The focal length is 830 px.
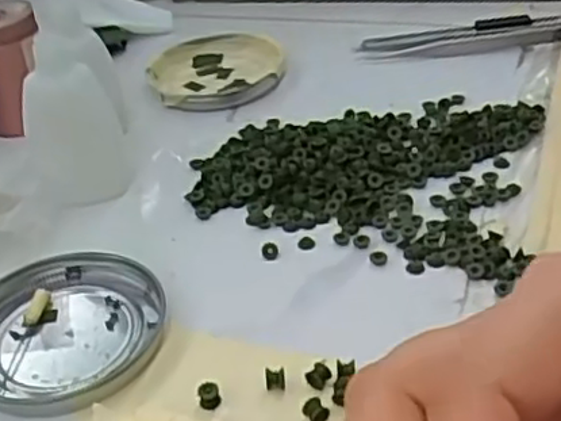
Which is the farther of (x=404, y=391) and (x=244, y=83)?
(x=244, y=83)

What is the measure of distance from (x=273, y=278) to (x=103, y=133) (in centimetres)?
11.7

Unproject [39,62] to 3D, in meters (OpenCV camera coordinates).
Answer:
(-0.108, -0.066, 0.370)

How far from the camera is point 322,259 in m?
0.349

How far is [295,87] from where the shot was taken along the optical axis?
0.478m

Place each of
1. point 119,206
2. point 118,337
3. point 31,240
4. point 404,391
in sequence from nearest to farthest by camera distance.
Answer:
point 404,391, point 118,337, point 31,240, point 119,206

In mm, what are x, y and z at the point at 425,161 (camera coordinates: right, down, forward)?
(68, -23, 393)

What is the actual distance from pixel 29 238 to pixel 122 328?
6.3 cm

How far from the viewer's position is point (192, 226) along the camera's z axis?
14.81 inches

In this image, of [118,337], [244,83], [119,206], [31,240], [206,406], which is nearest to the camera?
[206,406]

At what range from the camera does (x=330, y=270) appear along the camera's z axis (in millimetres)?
345

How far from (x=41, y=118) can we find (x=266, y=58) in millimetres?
154

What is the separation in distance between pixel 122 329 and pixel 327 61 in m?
0.240

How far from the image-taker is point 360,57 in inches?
19.74

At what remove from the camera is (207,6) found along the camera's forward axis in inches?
22.83

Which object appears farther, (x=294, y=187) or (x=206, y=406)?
(x=294, y=187)

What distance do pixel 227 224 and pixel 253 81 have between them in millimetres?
134

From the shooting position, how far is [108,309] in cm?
33.3

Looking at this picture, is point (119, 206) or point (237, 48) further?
point (237, 48)

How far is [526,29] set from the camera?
19.09 inches

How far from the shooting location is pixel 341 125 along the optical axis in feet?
1.353

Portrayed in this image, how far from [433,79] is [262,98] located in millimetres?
99

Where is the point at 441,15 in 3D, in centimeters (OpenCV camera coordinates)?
(10.3, -12.4, 53.2)
